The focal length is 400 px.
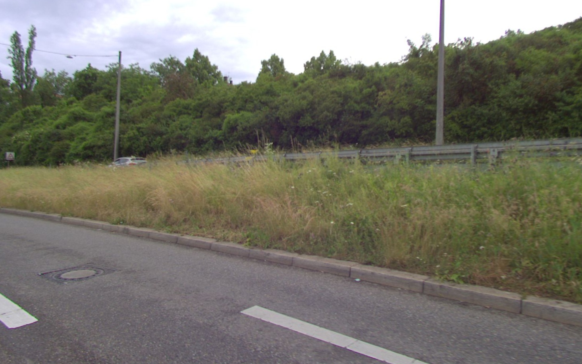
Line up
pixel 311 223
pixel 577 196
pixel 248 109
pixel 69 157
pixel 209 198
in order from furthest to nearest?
pixel 69 157 > pixel 248 109 > pixel 209 198 > pixel 311 223 > pixel 577 196

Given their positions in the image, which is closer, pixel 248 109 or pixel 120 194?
pixel 120 194

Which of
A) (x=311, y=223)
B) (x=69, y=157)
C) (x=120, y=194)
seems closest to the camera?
(x=311, y=223)

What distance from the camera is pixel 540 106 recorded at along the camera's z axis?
65.5 feet

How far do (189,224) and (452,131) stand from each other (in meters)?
17.9

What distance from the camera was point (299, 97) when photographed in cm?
2907

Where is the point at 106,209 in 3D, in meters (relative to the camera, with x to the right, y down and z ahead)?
(-5.06, 0.73, 10.83)

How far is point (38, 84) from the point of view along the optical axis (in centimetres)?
7646

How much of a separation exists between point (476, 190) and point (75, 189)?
11975 mm

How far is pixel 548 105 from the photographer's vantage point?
19777 millimetres

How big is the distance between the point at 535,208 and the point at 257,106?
3004 cm

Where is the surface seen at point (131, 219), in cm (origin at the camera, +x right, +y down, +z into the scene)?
(-378, 86, 934)

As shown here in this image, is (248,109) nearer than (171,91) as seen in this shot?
Yes

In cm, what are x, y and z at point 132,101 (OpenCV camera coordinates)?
(-2132, -1052, 5265)

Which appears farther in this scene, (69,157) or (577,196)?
(69,157)

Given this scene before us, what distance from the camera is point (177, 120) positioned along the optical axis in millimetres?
37430

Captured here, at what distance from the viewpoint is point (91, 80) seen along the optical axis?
70925 millimetres

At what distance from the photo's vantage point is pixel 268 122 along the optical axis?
31.3m

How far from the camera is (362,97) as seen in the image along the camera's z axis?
1046 inches

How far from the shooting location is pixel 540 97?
65.4ft

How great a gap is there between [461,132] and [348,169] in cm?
1533

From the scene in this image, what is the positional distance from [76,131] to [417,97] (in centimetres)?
3920

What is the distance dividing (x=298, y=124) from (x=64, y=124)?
35.8 meters
